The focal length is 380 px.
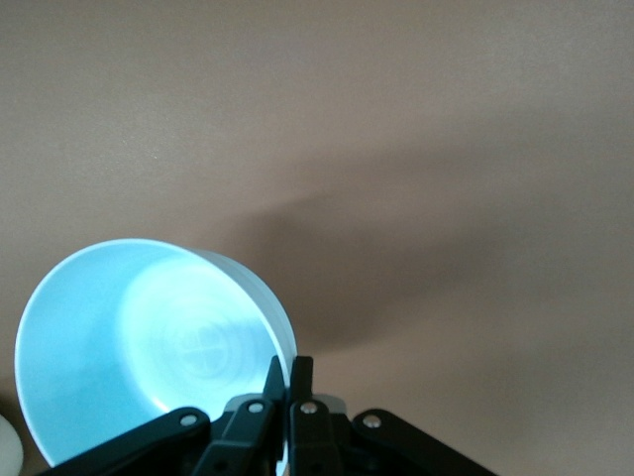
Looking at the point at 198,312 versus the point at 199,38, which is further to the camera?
the point at 199,38

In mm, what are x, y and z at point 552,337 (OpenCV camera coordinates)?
(190, 80, 311)

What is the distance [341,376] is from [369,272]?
3.59 inches

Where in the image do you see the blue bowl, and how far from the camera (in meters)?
(149, 337), 0.183 meters

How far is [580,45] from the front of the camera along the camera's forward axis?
10.38 inches

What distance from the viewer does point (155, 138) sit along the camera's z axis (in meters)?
0.269

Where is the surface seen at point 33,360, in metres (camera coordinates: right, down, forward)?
(-0.112, 0.047, 0.149)

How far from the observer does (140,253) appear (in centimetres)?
16.1

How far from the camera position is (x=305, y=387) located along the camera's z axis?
0.433 ft

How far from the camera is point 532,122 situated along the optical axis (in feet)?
0.897

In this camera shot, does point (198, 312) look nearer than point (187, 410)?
No

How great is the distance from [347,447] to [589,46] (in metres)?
0.307

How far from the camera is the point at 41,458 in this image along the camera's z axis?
12.59 inches

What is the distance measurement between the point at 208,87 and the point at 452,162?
0.180 metres

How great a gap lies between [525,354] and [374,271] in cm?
14.7

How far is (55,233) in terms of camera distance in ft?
0.920

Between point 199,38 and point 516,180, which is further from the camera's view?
point 516,180

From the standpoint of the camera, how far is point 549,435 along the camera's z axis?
0.331 m
